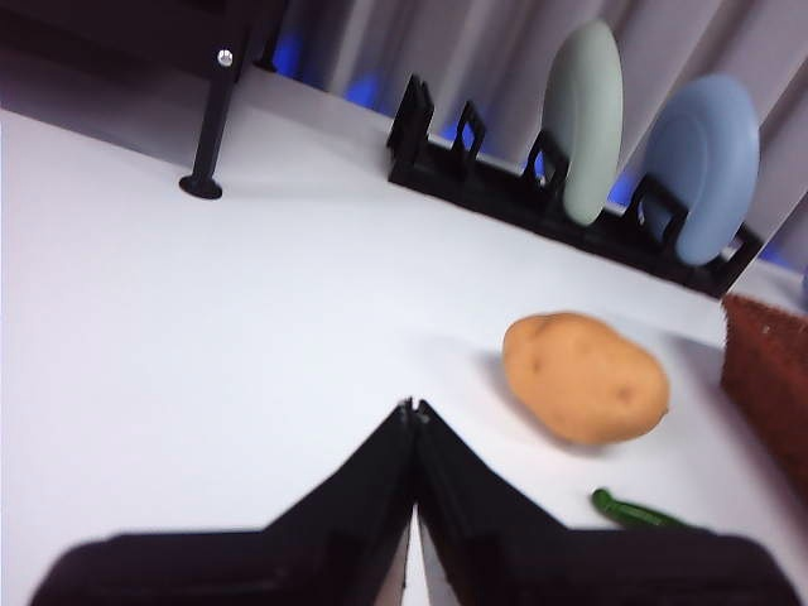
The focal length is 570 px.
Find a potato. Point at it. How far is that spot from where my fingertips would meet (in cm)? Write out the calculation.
Where the fingertips would meet: pixel (413, 419), depth ≈ 13.3 cm
Potato: pixel (590, 384), depth ≈ 29.2 cm
Forward = object depth − fingertip depth = 29.2 − 13.3 = 15.9 cm
Right of the fingertips ≈ 9.0 cm
Down from the fingertips ≈ 1.4 cm
Straight-line distance = √(forward² + right² + down²) = √(15.9² + 9.0² + 1.4²) = 18.3 cm
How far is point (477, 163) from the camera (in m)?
0.638
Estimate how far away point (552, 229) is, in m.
0.593
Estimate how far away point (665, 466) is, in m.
0.353
